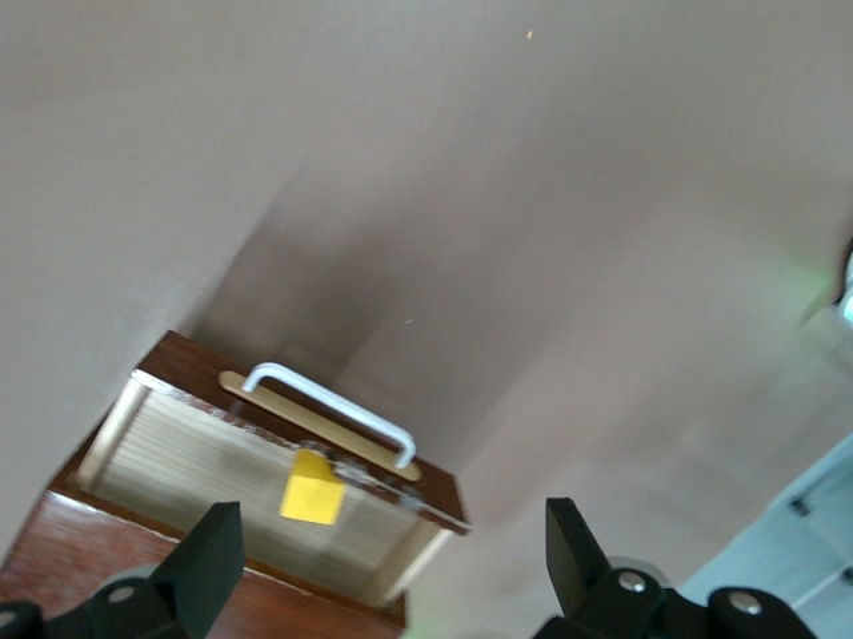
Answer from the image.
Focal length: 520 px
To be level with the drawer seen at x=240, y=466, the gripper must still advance 13.2in.
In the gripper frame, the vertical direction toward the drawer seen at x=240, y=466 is down.
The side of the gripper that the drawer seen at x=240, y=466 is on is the left.
